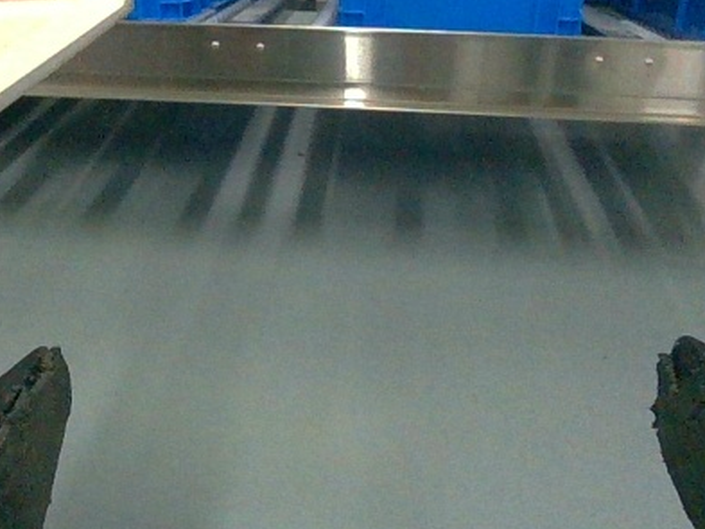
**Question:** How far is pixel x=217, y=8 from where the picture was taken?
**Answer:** The depth is 107.3 cm.

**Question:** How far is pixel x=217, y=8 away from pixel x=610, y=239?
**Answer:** Around 68.8 cm, point to point.

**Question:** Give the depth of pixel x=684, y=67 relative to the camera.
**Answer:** About 89.6 cm.

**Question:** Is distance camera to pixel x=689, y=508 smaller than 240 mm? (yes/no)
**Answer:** yes

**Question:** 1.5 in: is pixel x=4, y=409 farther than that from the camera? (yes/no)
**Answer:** yes

